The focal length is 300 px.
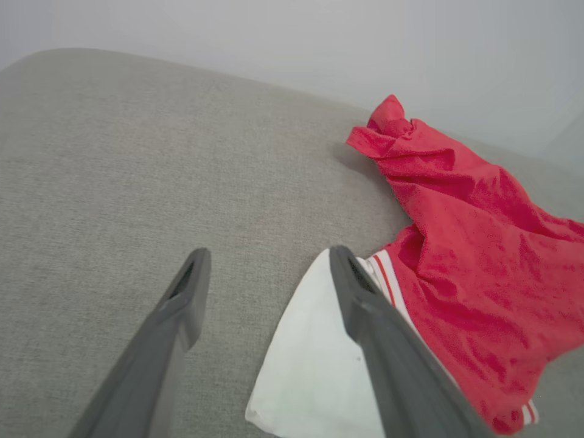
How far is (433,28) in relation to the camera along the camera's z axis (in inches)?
20.51

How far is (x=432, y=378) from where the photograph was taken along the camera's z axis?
59 millimetres

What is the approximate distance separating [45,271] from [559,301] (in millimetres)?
383

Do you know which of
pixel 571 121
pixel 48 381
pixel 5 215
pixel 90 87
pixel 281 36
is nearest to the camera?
pixel 48 381

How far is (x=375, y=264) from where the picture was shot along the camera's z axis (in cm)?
22.8

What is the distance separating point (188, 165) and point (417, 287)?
217mm

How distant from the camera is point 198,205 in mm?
241

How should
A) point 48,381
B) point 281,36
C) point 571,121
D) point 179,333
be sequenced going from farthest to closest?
point 571,121
point 281,36
point 48,381
point 179,333

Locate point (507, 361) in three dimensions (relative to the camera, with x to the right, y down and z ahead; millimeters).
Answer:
(149, 99, 213)

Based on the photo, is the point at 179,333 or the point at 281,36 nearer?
the point at 179,333

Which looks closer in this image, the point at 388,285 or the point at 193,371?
the point at 193,371

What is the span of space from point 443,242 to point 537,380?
11.5 cm

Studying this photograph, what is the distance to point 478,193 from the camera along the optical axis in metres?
0.282

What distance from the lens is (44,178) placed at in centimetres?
22.4

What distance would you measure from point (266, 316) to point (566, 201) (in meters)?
0.446

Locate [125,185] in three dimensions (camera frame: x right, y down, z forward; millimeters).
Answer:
(-137, -28, 237)

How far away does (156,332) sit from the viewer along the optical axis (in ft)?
0.228

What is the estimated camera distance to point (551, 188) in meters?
0.426

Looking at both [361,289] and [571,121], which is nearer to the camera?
[361,289]

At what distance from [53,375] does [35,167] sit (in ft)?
0.554

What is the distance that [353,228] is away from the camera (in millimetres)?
268

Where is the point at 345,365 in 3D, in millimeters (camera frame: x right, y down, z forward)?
(34, 94, 196)

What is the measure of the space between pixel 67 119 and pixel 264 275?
25.2 centimetres
